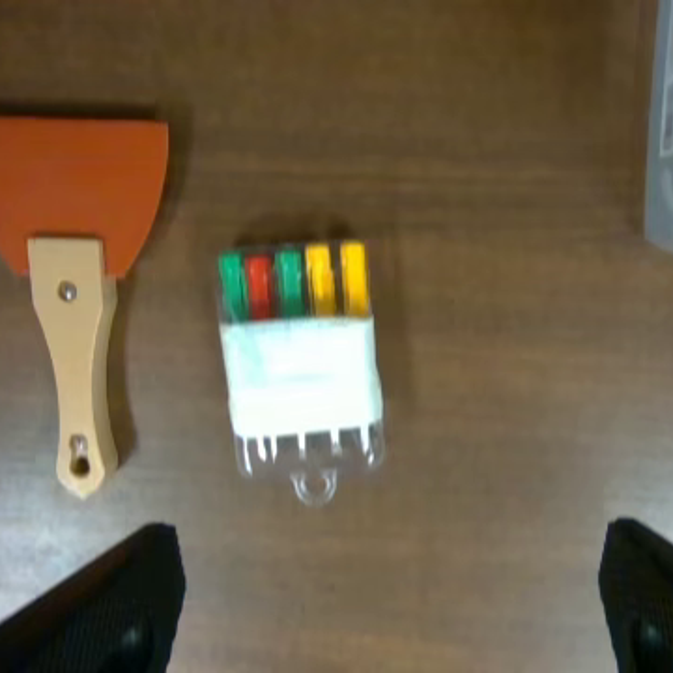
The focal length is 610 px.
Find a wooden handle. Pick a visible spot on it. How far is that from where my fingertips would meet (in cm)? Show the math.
Where the fingertips would meet: at (389, 553), depth ≈ 9.5 cm
Wooden handle: at (71, 286), depth ≈ 28.6 cm
Ahead = object depth − fingertip depth = 28.6 − 9.5 = 19.1 cm
Right of the fingertips ≈ -15.2 cm
Down from the fingertips ≈ -5.8 cm
Straight-line distance = √(ahead² + right² + down²) = √(19.1² + (-15.2)² + (-5.8)²) = 25.1 cm
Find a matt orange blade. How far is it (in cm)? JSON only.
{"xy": [64, 176], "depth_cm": 27.4}
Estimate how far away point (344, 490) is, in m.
0.318
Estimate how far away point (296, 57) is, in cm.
27.6
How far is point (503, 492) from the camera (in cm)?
31.7
